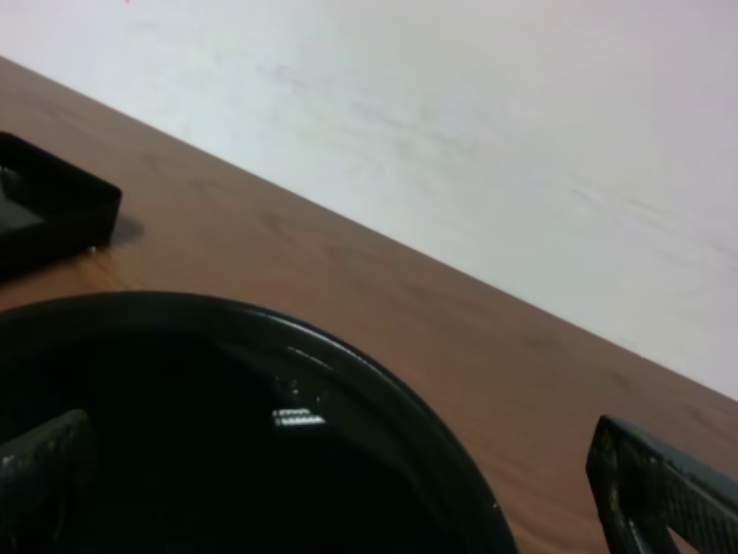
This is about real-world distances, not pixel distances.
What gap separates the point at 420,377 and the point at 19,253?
1.077 feet

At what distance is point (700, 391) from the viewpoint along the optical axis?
0.56 meters

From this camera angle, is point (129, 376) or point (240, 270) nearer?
point (129, 376)

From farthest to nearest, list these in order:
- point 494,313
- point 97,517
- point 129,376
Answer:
point 494,313 > point 129,376 > point 97,517

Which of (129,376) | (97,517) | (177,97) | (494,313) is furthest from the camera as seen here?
(177,97)

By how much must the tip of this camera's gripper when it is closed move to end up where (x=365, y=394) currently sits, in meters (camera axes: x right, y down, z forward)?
(0.003, 0.051, 0.270)

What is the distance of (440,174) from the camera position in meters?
0.59

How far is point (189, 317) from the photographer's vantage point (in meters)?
0.36

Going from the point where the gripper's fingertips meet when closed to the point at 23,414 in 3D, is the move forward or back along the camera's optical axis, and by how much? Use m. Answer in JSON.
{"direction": "forward", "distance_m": 0.174}

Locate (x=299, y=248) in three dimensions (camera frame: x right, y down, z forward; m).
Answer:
(-0.078, -0.031, 0.548)

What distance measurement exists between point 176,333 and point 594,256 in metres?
0.45

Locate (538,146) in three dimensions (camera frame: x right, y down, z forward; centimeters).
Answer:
(18.3, -14.1, 55.1)

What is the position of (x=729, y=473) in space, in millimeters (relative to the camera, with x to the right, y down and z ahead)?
(309, 168, 446)

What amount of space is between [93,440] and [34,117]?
71.4cm

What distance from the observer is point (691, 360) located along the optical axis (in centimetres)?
57.7

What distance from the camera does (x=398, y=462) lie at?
0.33 m

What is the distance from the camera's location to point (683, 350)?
1.890ft

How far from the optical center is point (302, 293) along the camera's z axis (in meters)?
0.47

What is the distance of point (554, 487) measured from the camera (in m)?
0.36

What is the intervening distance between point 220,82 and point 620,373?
1.986 ft

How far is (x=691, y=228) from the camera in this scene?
53.3 centimetres

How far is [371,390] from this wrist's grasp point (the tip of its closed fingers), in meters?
0.28

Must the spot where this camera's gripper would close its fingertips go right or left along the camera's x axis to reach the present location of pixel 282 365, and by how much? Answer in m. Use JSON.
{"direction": "left", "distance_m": 0.059}

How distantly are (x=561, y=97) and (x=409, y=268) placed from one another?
24.1cm

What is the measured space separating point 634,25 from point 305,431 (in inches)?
18.96

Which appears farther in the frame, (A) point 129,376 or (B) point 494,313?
(B) point 494,313

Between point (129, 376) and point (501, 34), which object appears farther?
point (501, 34)
